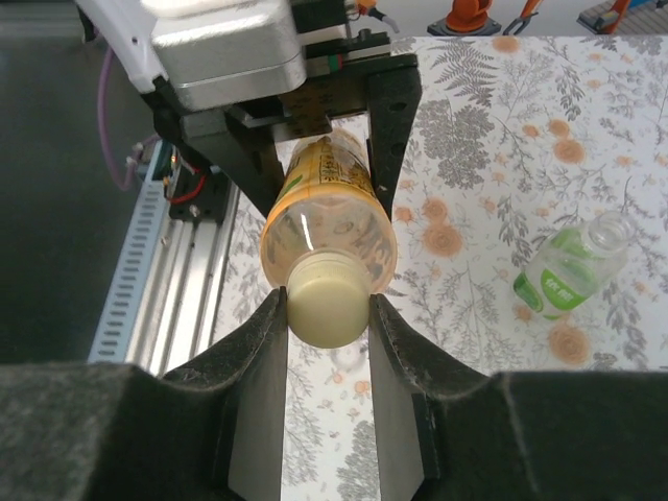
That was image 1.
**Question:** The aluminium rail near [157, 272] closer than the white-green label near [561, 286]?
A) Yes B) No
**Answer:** B

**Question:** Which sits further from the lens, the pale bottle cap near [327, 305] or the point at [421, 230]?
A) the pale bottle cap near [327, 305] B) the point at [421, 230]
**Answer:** B

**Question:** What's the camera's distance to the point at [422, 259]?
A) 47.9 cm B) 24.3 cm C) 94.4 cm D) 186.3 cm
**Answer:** A

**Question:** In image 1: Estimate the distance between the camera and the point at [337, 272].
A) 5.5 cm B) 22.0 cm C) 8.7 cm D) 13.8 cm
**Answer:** D

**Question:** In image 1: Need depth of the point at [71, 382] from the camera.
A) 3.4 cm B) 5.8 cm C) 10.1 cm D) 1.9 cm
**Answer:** A

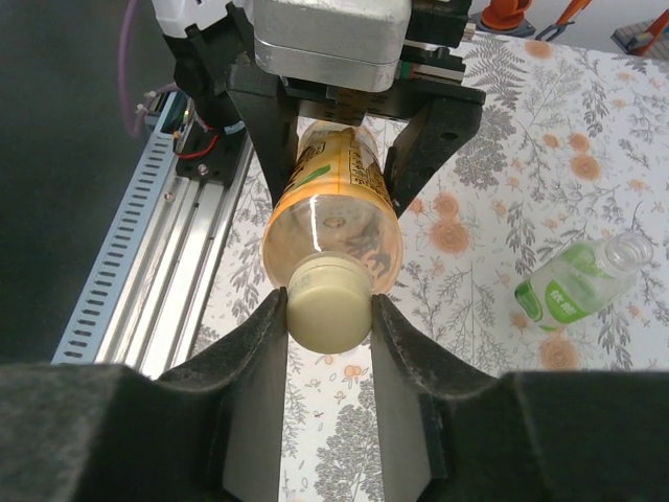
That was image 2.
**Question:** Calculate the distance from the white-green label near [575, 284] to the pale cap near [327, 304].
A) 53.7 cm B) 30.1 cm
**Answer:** B

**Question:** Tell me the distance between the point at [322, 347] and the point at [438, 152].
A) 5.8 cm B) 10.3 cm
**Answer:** B

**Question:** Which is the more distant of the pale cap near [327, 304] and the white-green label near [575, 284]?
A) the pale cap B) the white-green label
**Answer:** B

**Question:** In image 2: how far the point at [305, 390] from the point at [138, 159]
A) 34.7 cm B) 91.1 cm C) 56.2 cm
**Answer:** A

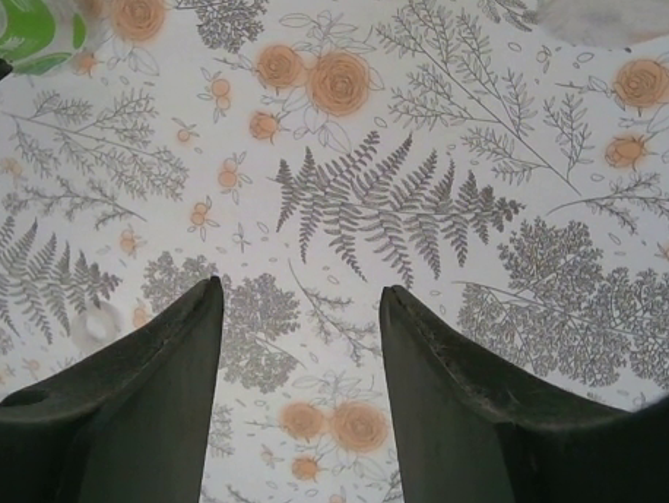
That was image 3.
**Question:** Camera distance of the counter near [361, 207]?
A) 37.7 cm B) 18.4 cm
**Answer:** A

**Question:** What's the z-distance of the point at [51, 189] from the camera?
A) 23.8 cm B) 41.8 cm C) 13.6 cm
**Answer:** B

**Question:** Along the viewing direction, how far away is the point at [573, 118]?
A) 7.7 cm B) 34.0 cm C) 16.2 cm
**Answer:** B

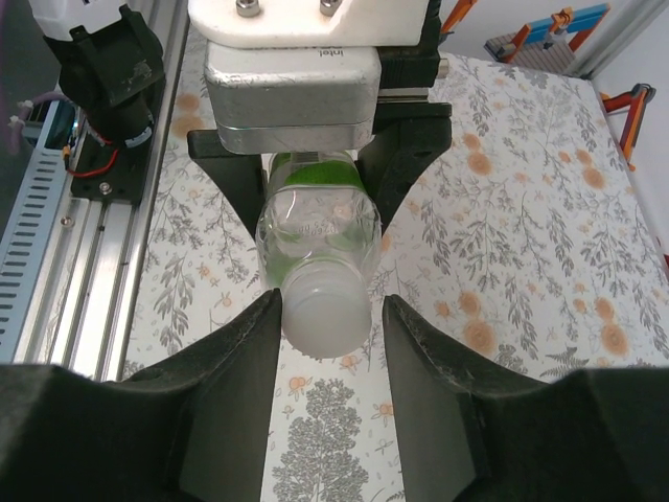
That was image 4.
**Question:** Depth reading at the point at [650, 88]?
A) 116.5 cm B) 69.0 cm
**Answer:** B

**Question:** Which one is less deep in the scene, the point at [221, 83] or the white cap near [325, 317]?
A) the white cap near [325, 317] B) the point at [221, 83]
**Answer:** B

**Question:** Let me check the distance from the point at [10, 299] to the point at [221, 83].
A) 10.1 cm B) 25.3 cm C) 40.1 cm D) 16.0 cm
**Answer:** C

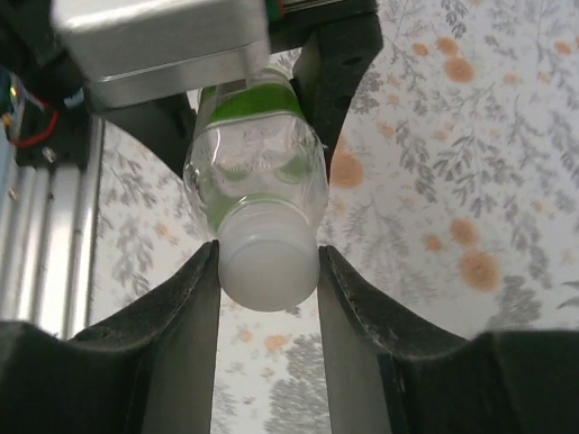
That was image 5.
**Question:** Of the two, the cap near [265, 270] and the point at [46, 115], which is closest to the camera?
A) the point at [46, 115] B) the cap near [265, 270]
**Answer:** B

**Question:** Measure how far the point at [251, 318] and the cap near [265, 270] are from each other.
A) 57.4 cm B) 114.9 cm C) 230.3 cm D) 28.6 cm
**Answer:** D

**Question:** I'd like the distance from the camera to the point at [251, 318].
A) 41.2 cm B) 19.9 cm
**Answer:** A

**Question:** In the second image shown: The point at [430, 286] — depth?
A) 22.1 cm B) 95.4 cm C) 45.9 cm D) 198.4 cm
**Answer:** C

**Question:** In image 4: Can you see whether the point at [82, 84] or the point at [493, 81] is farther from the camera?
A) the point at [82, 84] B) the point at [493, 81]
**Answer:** B

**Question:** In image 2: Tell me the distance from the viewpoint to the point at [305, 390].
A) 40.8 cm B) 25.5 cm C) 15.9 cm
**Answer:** A

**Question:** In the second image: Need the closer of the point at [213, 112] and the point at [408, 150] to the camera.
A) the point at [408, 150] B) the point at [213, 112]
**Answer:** A

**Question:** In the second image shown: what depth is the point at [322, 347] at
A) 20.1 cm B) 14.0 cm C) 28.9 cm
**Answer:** B

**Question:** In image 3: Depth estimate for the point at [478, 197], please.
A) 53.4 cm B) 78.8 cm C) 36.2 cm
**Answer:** C

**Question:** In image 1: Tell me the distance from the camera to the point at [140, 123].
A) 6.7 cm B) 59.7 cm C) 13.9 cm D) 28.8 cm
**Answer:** B

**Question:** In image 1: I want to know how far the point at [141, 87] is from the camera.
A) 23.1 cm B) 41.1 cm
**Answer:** B

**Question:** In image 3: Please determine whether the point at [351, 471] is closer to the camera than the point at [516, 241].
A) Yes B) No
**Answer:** B

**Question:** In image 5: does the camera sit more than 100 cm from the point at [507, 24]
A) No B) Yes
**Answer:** A

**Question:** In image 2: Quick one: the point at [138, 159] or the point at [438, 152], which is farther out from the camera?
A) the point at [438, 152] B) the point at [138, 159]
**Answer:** B

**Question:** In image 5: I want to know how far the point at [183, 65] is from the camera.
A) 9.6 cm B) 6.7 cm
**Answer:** A

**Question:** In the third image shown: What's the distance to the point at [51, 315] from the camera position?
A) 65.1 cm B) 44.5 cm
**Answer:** B

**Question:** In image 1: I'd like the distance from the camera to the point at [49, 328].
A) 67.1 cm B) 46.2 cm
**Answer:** B

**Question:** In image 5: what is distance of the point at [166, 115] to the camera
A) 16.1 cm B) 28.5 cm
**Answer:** A

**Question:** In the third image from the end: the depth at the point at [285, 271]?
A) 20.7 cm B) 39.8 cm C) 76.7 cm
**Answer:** B

